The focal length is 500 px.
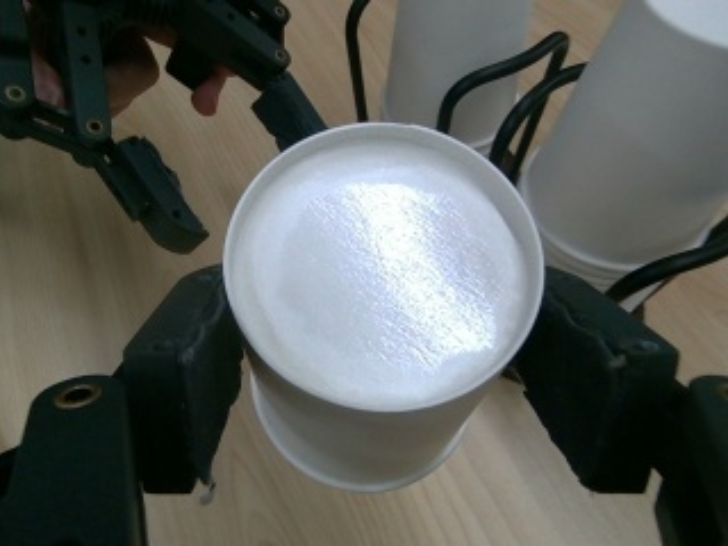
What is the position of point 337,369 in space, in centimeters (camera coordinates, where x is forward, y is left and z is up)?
(7.8, 0.4, -1.5)

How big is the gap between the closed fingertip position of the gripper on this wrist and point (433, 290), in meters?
0.029

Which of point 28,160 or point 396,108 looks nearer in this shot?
point 396,108

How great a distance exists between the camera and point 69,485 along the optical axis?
1.93 inches

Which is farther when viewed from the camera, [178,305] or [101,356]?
[101,356]

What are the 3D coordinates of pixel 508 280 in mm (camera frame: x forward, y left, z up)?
(86, -25, -1)

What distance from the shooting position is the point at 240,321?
81 mm

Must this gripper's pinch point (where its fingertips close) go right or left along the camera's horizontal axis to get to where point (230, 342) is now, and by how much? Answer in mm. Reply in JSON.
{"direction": "left", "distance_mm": 25}

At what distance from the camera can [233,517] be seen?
0.248 m

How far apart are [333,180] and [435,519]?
20.9 centimetres

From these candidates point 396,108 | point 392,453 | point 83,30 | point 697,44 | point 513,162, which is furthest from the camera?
point 513,162

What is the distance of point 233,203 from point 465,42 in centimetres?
19.5

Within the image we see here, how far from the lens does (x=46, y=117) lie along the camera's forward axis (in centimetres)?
15.0

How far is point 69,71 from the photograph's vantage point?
0.497 feet

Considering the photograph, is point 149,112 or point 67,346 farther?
point 149,112

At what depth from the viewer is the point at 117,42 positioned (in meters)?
0.203

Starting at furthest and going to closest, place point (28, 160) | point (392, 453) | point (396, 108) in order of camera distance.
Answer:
1. point (28, 160)
2. point (396, 108)
3. point (392, 453)

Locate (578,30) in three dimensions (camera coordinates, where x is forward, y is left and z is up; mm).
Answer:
(412, -175, 198)

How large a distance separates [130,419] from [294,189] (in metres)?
0.049

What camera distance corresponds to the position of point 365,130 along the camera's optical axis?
9.8 centimetres

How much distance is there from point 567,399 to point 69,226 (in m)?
0.359

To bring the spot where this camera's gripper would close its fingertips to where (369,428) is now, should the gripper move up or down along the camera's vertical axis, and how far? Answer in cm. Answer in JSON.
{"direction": "down", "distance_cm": 1.9}

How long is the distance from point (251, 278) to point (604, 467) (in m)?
0.063

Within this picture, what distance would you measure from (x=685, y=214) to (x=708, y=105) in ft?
0.145

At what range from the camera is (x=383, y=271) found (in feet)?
0.285

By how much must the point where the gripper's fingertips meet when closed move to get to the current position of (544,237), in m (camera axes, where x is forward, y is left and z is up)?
(0.095, -0.072, 0.021)

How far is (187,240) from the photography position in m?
0.163
